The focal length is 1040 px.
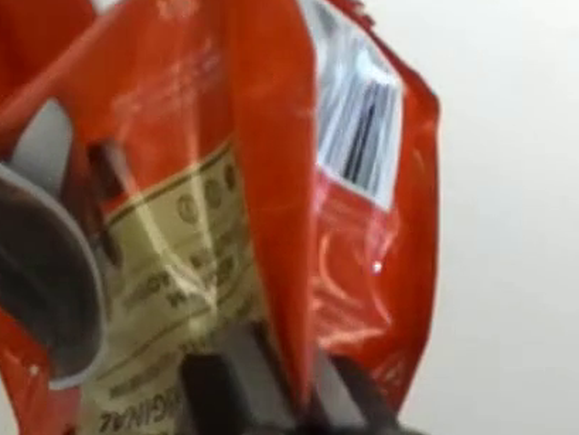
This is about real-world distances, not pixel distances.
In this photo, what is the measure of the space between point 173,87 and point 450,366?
0.42m

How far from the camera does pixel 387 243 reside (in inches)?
6.82

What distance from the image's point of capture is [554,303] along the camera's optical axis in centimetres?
56.7

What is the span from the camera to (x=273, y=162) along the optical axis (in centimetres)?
16.1

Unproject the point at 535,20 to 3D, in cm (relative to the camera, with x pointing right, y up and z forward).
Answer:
(10.5, 8.6, 49.9)

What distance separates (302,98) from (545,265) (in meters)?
0.41

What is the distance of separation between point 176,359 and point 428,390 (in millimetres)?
423

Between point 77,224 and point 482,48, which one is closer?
point 77,224

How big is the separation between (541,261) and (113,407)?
1.375 feet

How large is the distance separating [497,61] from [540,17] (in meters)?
0.03

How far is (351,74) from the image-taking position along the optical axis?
6.73 inches

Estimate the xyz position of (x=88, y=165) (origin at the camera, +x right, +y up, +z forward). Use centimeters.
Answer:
(-3.2, 0.9, 16.7)

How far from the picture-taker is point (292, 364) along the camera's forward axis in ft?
0.50

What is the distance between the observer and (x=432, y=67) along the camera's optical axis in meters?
0.49

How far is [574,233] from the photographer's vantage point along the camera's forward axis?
1.810ft

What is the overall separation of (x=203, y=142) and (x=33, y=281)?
36mm

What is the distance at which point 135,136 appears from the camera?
6.55 inches

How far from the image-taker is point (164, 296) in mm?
162

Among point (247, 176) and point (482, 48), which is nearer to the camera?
point (247, 176)

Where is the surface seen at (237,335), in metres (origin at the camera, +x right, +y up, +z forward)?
(-0.008, -0.018, 0.159)
